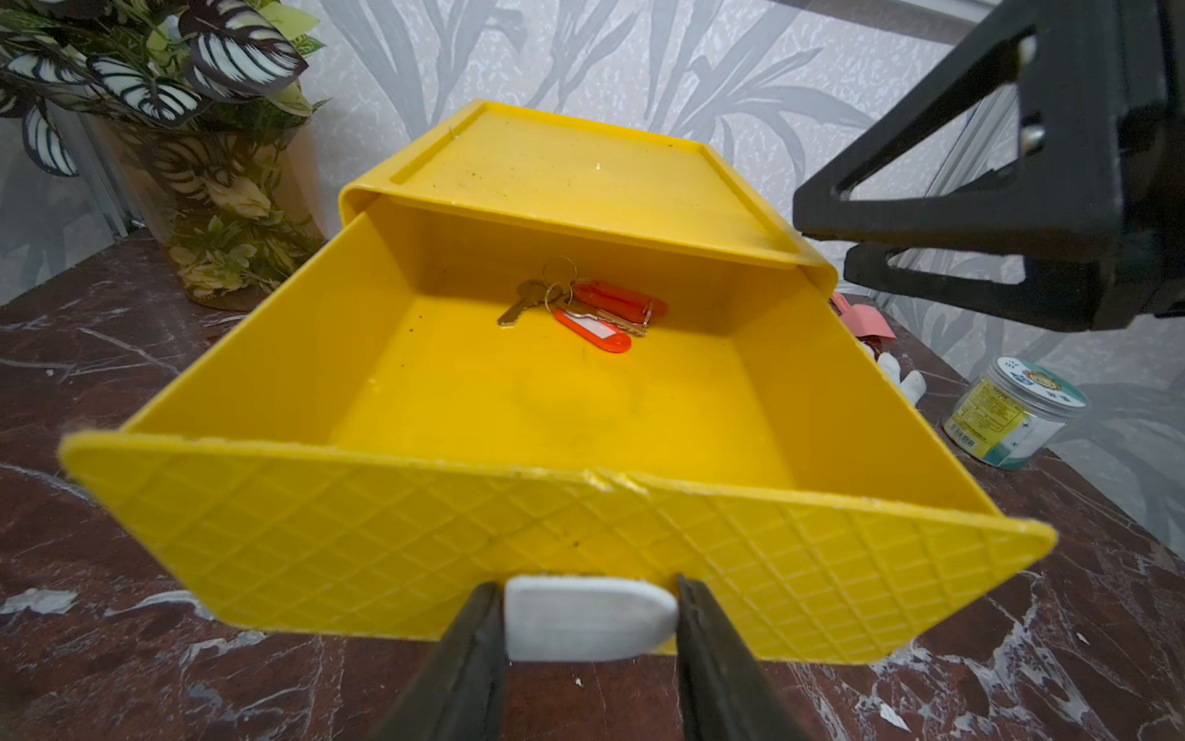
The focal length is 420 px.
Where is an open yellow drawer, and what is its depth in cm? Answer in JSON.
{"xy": [449, 514], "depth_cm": 7.9}
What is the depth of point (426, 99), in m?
0.540
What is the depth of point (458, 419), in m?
0.162
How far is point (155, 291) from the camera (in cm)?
43.7
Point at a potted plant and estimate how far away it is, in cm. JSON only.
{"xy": [162, 97], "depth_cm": 28.9}
